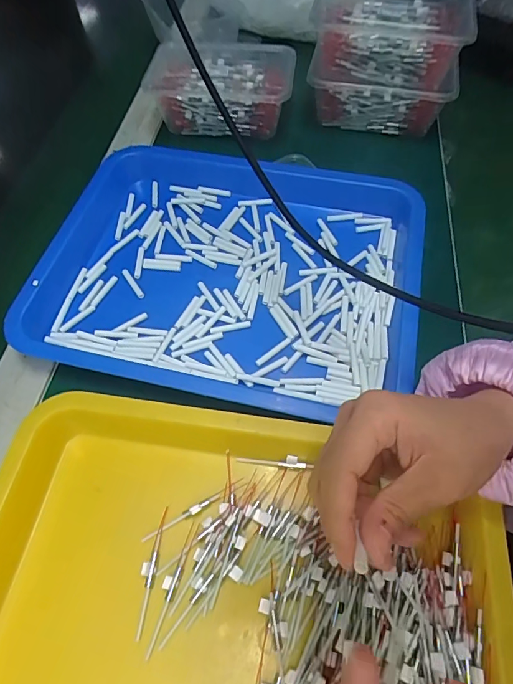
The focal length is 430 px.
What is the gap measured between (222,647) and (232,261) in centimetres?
30.8

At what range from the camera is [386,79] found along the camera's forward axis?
0.476m

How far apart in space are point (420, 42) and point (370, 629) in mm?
523

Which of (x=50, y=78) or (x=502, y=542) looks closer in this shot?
(x=502, y=542)

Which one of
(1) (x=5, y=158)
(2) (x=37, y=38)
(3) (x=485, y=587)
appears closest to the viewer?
(3) (x=485, y=587)

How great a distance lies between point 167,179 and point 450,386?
35.9 centimetres

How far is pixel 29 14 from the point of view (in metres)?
0.962

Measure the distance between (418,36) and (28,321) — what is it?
18.51 inches

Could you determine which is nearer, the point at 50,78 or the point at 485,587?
the point at 485,587

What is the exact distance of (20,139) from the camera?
45.18 inches

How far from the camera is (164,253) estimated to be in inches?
16.64

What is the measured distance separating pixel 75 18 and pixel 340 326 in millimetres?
1075

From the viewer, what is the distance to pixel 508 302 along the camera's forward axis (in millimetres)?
1290

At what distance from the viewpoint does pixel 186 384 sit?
32.8 cm

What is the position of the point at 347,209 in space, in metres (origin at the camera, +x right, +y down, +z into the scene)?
(0.095, -0.138, 0.448)

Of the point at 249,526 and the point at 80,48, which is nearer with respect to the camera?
the point at 249,526

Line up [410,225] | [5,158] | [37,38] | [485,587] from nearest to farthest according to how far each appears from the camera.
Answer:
[485,587], [410,225], [37,38], [5,158]

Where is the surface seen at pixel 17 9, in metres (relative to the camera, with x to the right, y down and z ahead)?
(-0.529, -0.738, 0.955)

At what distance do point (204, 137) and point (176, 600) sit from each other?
49.2 centimetres

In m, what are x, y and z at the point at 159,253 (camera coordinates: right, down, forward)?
(-0.095, -0.086, 0.423)

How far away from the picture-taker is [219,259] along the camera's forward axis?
419 mm

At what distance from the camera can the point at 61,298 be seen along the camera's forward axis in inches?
15.40

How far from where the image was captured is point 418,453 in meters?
0.203
